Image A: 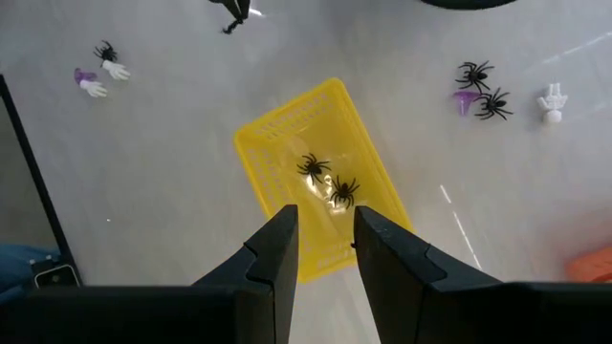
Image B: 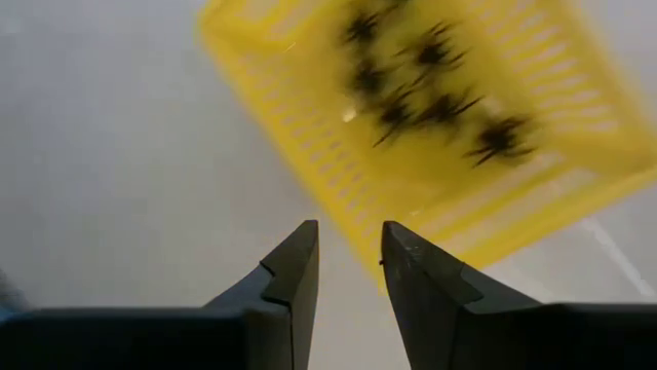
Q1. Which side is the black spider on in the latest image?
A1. Right.

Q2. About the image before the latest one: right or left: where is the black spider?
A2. Right.

